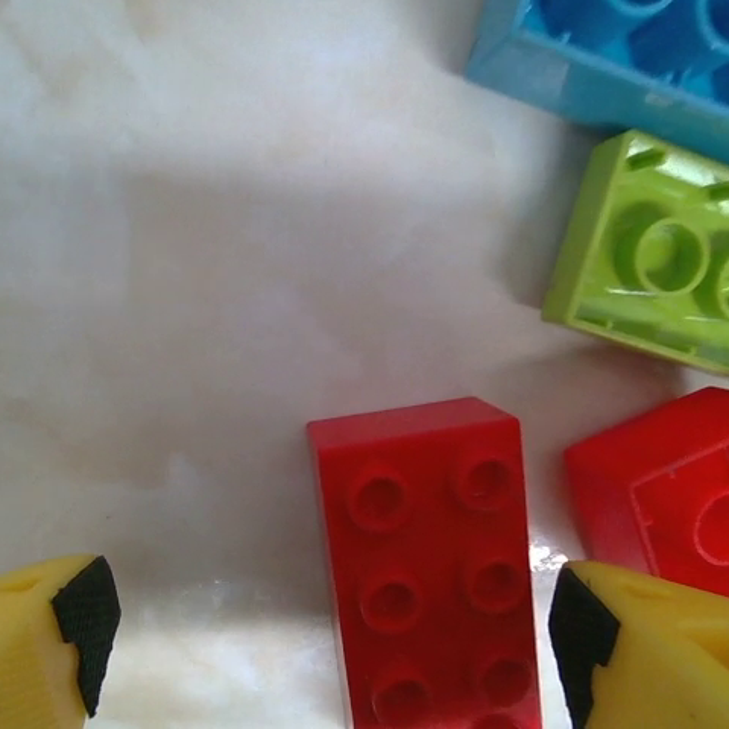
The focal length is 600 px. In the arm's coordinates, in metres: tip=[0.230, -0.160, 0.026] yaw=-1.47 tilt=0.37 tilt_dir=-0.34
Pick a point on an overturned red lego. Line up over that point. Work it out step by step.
Overturned red lego: pixel (702, 494)
Spot straight below the gripper: (332, 587)
Gap right in the picture ≈ 0.058 m
Gap up in the picture ≈ 0.015 m
Picture right, in the arm's axes = (cos(yaw), sin(yaw)) = (cos(-1.47), sin(-1.47)) = (0.101, -0.995)
Picture up, in the arm's axes = (-sin(yaw), cos(yaw)) = (0.995, 0.101)
Move = gap right × picture right + gap up × picture up = 0.058 × (0.101, -0.995) + 0.015 × (0.995, 0.101) = (0.021, -0.056) m
New position = tip + move = (0.230, -0.160) + (0.021, -0.056) = (0.251, -0.216) m
Distance to move = √(0.021² + (-0.056)²) = 0.060 m
Lined up to begin with (within 0.02 m)? 0.060 ≥ 0.02, so no
